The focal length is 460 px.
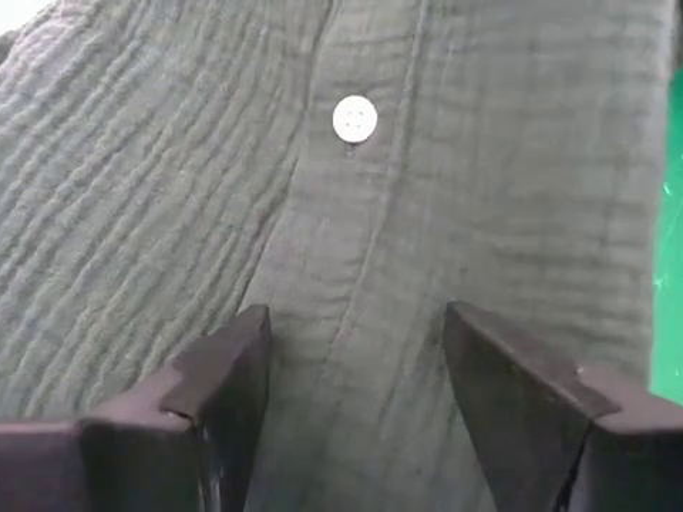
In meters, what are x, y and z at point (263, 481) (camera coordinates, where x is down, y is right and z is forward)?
(0.049, -0.017, 0.098)

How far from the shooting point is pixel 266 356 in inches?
3.91

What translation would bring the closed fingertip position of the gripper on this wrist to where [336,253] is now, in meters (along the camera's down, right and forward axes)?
(-0.019, -0.004, 0.000)

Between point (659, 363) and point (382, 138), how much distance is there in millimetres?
119

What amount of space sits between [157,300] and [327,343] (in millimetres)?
41

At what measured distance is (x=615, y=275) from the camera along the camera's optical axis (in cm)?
10.2

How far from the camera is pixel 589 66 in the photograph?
110 millimetres

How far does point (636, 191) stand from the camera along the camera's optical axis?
0.104 metres

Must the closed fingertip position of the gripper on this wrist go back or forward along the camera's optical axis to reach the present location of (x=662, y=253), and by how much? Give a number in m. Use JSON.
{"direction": "forward", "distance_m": 0.062}

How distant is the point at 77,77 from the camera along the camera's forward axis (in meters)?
0.114

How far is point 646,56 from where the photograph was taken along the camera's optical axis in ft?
0.354

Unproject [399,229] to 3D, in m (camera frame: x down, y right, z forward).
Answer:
(-0.006, 0.013, 0.111)

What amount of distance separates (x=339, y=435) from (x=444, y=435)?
2.3 centimetres

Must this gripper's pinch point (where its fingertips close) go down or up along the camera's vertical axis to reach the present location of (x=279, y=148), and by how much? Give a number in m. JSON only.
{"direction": "up", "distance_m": 0.047}

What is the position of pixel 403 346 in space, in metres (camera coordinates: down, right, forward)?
(0.020, 0.014, 0.104)

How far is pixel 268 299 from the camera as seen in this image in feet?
0.353

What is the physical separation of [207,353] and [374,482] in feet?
0.159

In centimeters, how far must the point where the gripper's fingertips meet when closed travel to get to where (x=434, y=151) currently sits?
4.9

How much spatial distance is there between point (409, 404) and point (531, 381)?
0.034 m

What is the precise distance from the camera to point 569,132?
10.9cm

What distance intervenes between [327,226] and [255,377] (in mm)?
41

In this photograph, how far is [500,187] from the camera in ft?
0.364
